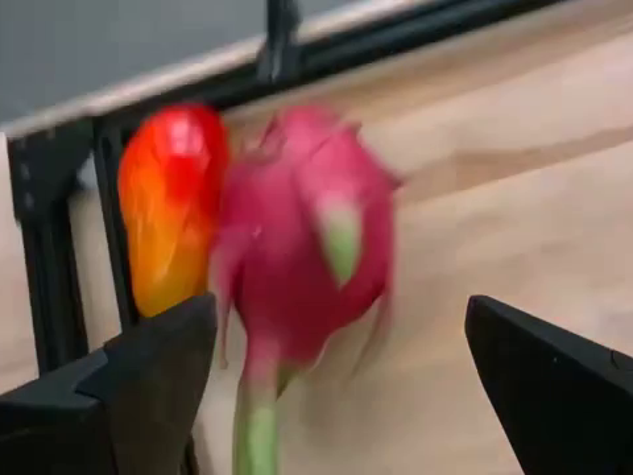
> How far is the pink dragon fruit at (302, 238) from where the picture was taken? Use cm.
18.2
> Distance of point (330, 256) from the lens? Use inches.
7.0
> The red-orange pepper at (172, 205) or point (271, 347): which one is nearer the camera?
point (271, 347)
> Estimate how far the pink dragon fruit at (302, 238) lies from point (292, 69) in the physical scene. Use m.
0.129
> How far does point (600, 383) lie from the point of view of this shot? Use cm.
6.5
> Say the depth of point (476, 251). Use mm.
242
